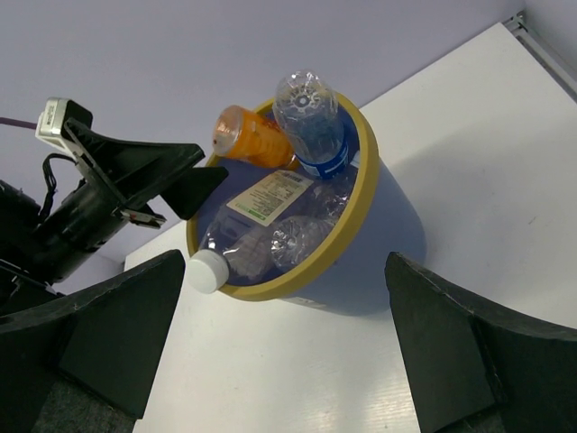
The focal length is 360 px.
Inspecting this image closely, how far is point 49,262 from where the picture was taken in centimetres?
33.4

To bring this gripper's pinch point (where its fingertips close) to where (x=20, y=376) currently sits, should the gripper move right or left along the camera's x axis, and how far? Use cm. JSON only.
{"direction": "left", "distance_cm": 4.5}

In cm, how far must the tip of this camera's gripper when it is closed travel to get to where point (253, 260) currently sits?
19.5

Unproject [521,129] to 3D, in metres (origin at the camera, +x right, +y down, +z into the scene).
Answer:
(0.329, -0.123, 0.512)

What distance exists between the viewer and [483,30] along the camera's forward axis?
1.996 feet

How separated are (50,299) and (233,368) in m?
0.39

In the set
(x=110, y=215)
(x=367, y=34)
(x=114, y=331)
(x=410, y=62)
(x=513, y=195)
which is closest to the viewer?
(x=114, y=331)

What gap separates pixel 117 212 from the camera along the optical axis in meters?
0.31

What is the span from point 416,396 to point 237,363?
600 millimetres

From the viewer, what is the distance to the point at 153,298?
0.394 feet

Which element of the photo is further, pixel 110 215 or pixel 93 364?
pixel 110 215

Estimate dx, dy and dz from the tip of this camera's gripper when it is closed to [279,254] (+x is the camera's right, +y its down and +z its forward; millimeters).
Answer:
(-10, 20, 190)

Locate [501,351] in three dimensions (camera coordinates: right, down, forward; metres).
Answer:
(0.037, 0.025, 0.064)

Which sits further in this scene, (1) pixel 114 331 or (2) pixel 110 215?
(2) pixel 110 215

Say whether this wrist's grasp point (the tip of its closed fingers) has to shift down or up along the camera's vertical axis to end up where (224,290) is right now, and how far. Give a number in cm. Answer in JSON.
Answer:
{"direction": "down", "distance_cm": 5.4}

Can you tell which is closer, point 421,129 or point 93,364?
point 93,364

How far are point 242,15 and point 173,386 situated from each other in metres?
0.70

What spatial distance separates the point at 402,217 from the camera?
420mm

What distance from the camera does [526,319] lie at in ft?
0.25

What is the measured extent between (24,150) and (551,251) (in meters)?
0.92

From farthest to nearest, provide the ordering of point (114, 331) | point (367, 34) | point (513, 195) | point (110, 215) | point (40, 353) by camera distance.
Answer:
point (367, 34), point (513, 195), point (110, 215), point (114, 331), point (40, 353)

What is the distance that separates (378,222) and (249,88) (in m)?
0.41

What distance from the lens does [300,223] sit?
348 mm

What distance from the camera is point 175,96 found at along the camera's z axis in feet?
2.10

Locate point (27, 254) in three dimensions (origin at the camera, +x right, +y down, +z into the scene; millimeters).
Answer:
(-249, 38, 323)

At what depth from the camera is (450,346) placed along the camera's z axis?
0.281 ft

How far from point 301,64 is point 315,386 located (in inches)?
21.06
